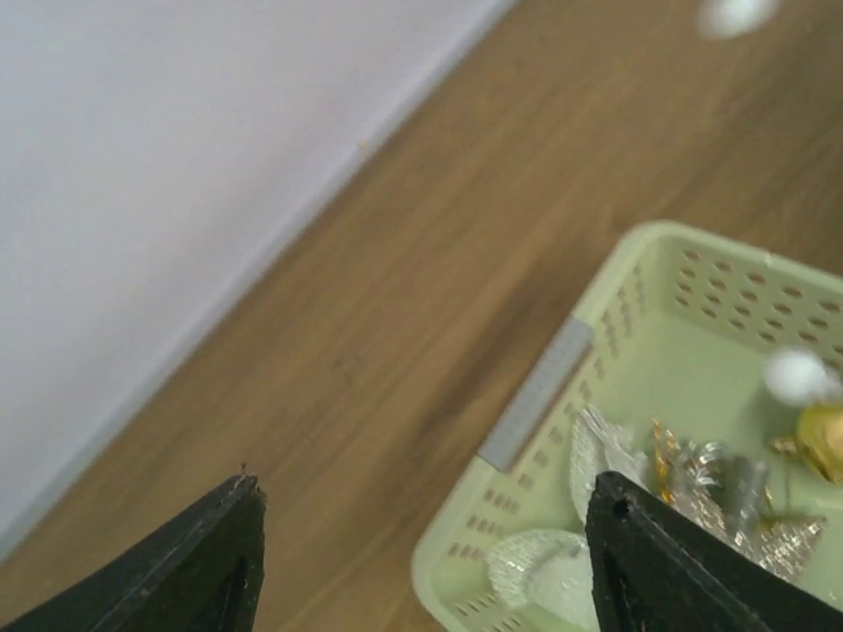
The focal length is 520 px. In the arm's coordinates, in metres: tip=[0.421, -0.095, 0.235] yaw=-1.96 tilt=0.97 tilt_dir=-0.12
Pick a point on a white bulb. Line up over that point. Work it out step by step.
White bulb: pixel (797, 378)
Where the gripper would land: (571, 555)
Error right in the image ≈ 0.123 m
Error up in the image ≈ 0.077 m
Image right, in the arm's axes = (cos(yaw), sin(yaw)) = (cos(-1.96), sin(-1.96)) = (-0.379, -0.925)
Image up, in the arm's axes = (-sin(yaw), cos(yaw)) = (0.925, -0.379)
Move = error right * image right + error up * image up = 0.123 * (-0.379, -0.925) + 0.077 * (0.925, -0.379) = (0.025, -0.143) m
Goal = tip + move = (0.421, -0.095) + (0.025, -0.143) = (0.446, -0.238) m
Length of the move = sqrt(0.025^2 + (-0.143)^2) = 0.145 m
Already lined up (within 0.02 m)? 0.145 >= 0.02, so no
